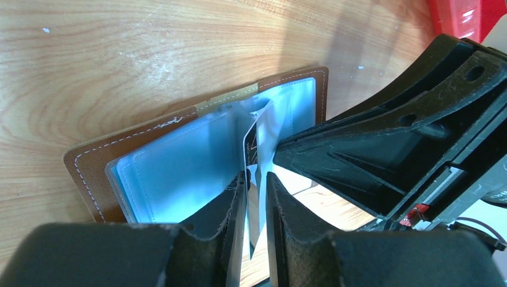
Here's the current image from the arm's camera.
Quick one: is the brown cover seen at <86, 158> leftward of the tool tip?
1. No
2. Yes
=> 2.
